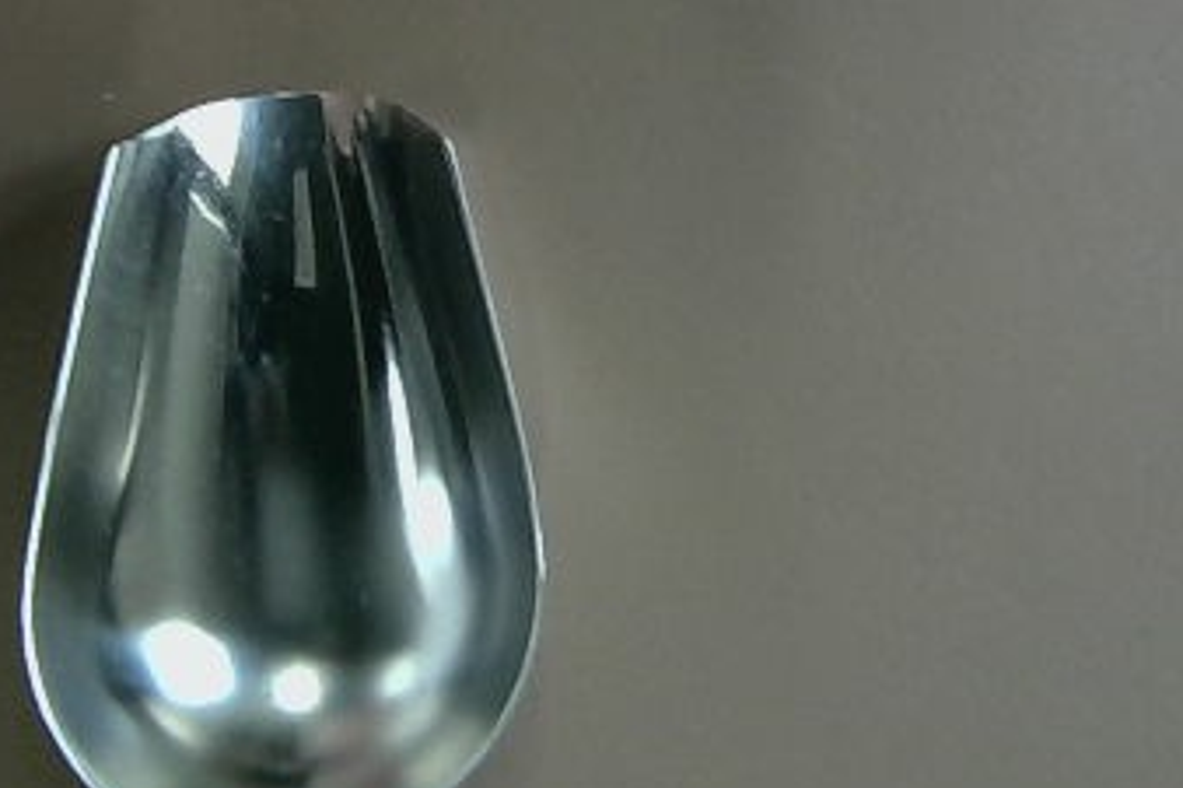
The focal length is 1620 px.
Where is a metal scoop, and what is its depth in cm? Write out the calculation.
Location: (285, 530)
Edge pixels: (39, 503), (535, 591)
Apparent size = sqrt((535 - 39)^2 + (591 - 503)^2) = 504 px
True size ≈ 9.7 cm
Distance = focal length * true size / apparent size = 1620 * 9.7 / 504 = 31.2 cm
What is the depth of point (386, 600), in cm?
31.7
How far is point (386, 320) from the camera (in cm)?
32.4
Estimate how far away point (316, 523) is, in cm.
31.9
